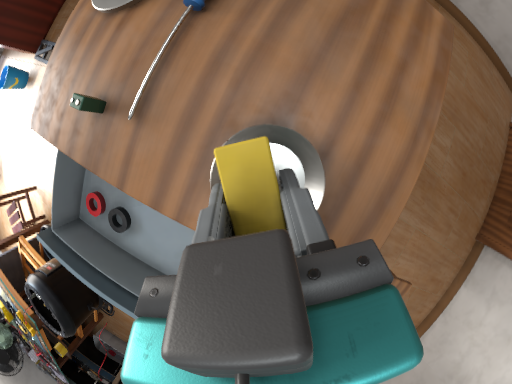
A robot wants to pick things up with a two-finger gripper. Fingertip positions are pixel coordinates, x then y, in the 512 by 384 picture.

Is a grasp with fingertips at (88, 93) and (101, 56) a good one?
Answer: No

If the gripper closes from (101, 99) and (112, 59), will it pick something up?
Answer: No

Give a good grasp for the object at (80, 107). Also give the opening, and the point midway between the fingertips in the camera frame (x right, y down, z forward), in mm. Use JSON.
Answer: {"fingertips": [[86, 119], [97, 89]], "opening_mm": 40, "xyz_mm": [-205, -109, 190]}

